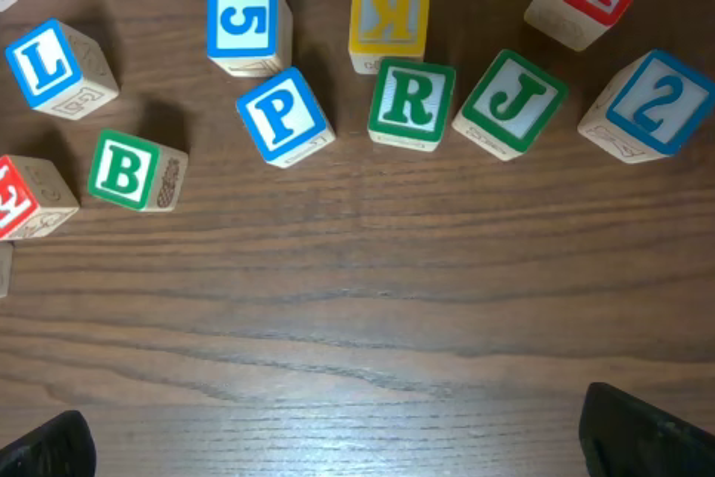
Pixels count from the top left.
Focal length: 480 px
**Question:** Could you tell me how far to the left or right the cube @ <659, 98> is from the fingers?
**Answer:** 12.4 centimetres to the right

